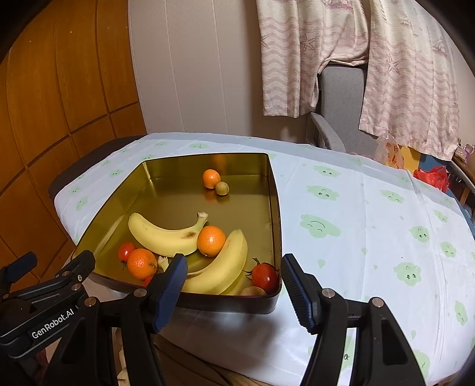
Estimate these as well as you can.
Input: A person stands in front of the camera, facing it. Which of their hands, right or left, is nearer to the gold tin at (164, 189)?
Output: right
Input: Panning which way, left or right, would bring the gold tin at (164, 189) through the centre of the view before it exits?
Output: left
